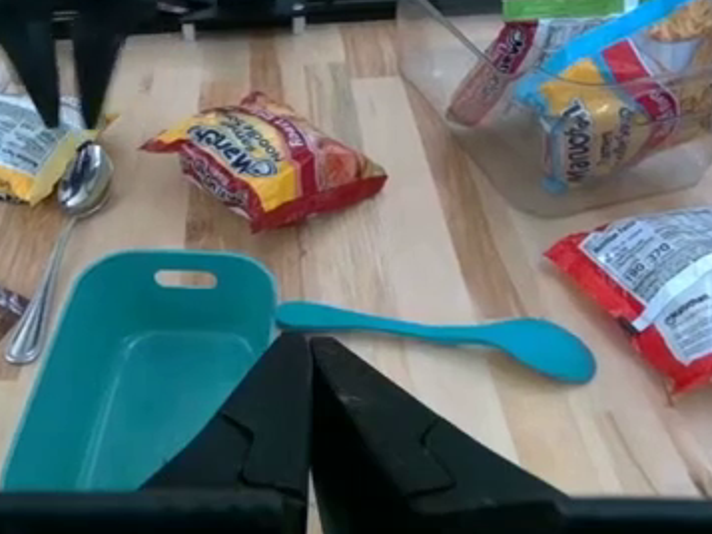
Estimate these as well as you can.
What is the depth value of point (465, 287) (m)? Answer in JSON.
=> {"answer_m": 0.410}
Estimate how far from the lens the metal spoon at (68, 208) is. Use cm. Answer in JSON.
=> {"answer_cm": 42.3}
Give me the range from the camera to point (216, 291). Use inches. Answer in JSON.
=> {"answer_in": 13.6}
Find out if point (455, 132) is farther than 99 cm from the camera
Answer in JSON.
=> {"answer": false}
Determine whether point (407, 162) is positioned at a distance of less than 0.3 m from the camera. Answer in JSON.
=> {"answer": false}
